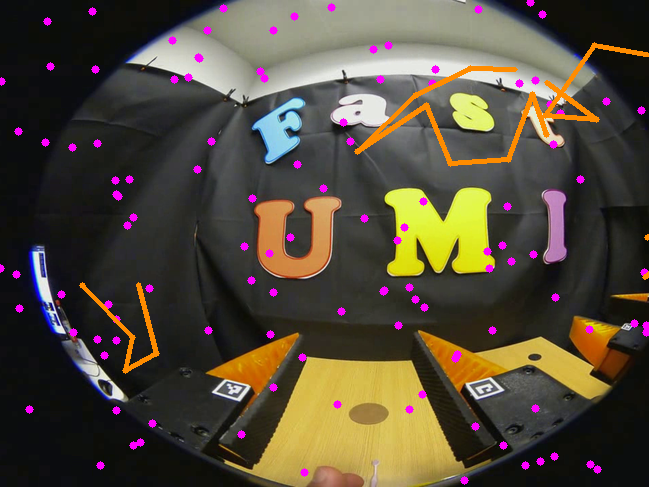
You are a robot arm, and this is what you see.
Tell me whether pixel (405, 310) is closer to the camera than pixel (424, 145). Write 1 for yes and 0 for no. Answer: 1
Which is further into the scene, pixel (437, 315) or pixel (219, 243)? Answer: pixel (219, 243)
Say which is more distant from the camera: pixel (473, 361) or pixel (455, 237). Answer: pixel (455, 237)
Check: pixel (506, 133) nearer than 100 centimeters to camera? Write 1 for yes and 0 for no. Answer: 1
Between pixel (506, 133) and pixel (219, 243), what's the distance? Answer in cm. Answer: 114.5 centimeters
